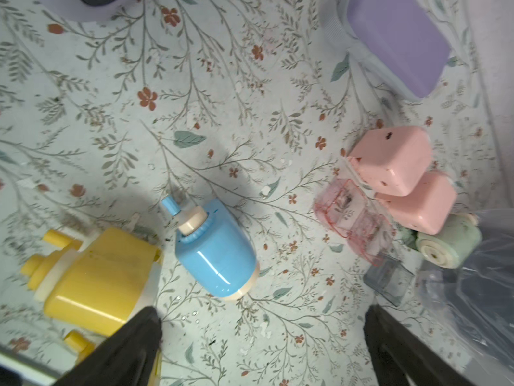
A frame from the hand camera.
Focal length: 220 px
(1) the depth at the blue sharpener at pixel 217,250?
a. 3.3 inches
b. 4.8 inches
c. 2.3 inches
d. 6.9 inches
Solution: d. 6.9 inches
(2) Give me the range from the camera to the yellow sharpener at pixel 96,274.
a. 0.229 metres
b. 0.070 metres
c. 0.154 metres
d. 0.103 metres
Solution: c. 0.154 metres
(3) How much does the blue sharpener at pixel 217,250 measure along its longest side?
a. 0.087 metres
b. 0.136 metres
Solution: a. 0.087 metres
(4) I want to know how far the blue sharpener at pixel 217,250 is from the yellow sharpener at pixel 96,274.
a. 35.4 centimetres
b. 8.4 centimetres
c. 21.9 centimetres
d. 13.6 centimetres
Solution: b. 8.4 centimetres
